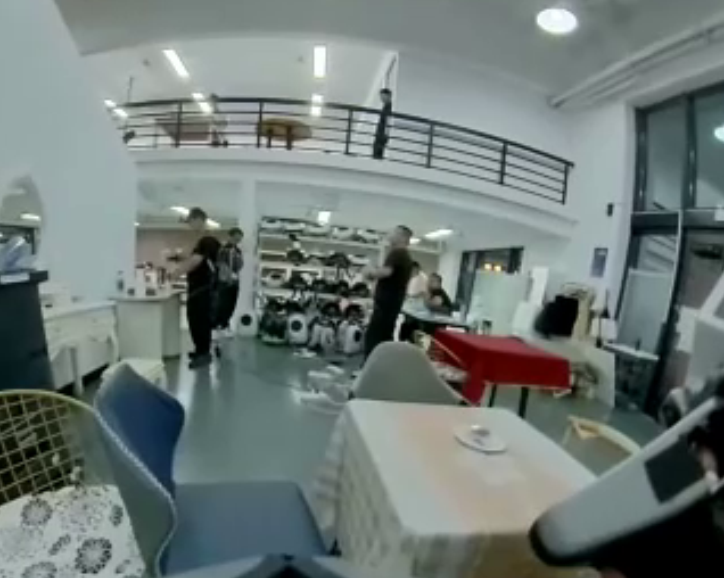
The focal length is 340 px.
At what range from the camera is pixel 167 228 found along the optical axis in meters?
5.578

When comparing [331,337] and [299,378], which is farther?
[331,337]

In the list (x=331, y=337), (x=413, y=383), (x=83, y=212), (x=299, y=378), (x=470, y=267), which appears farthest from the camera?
(x=470, y=267)

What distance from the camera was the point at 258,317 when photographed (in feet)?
16.093

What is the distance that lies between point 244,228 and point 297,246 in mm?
840

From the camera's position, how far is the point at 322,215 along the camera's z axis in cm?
645.5

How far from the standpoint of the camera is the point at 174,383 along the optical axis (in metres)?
2.563

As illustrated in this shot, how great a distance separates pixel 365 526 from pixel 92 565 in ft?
1.971

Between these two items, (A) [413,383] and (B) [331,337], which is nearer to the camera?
(A) [413,383]

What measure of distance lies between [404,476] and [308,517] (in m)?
0.312

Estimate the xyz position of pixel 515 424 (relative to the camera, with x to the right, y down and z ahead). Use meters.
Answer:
(0.529, 0.421, 1.075)

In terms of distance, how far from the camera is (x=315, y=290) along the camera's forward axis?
5.332m

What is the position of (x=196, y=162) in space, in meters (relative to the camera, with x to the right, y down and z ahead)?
(-2.316, -1.978, 4.785)

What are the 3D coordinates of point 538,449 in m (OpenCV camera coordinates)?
(0.534, 0.431, 0.905)

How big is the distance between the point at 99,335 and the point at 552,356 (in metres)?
2.995

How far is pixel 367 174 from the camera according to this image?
5182 mm

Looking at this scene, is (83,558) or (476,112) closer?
(83,558)

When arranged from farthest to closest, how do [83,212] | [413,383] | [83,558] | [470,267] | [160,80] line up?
[470,267], [160,80], [83,212], [413,383], [83,558]

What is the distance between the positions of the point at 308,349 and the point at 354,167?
2.662m

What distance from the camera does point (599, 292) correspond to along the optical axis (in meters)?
4.810

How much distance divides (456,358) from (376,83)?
5.748 m

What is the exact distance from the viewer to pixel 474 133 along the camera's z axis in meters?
5.487

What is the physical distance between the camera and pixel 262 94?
5.876 meters
